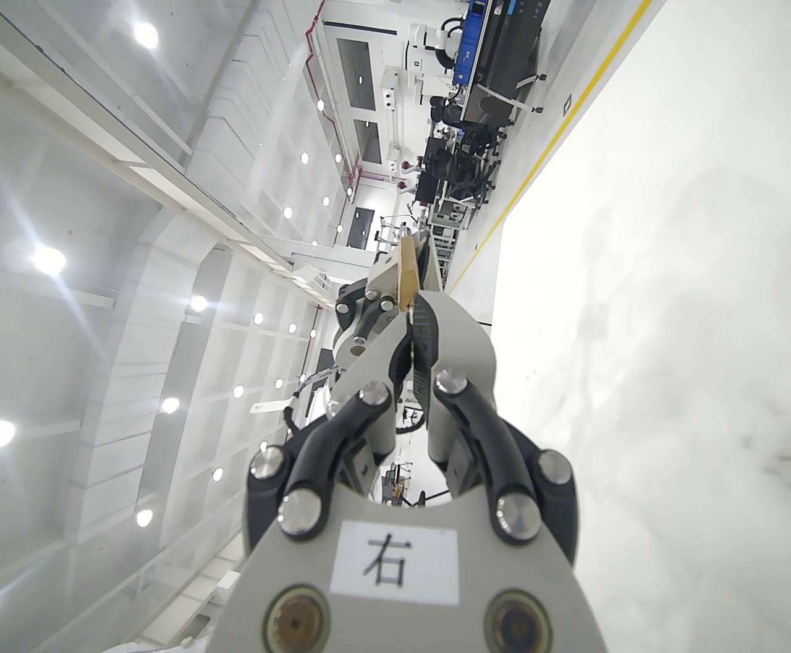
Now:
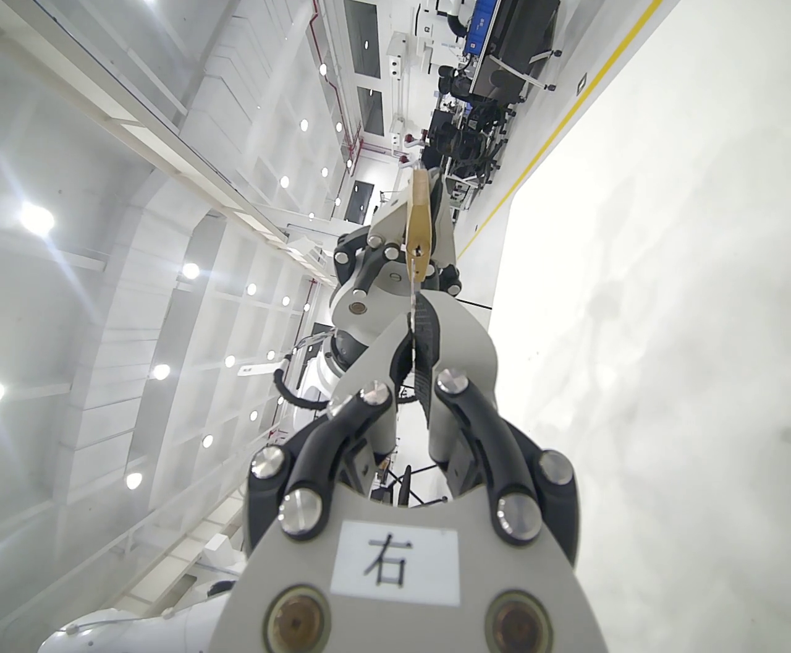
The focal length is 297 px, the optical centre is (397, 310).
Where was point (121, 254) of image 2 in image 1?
[131, 290]
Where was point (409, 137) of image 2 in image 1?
[406, 164]
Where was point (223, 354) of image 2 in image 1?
[231, 384]
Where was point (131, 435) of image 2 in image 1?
[141, 471]
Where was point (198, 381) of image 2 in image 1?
[207, 413]
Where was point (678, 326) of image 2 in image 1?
[655, 346]
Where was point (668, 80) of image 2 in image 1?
[633, 116]
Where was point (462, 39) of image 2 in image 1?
[450, 71]
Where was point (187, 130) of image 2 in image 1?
[192, 169]
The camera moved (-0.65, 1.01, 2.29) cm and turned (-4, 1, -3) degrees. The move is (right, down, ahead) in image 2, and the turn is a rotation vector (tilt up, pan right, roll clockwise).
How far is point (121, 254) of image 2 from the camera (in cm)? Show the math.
Same point in image 1: (131, 290)
Lens distortion: too large to triangulate
Depth by eye ≈ 279.4 cm
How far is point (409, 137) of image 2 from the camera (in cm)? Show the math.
Same point in image 1: (406, 164)
Lens distortion: small
With the camera's turn undone = (406, 164) rotated by (4, -1, 3) degrees = (410, 138)
Parallax in x = 410 - 409 = 1 px, too small to triangulate
Depth by eye ≈ 581.4 cm
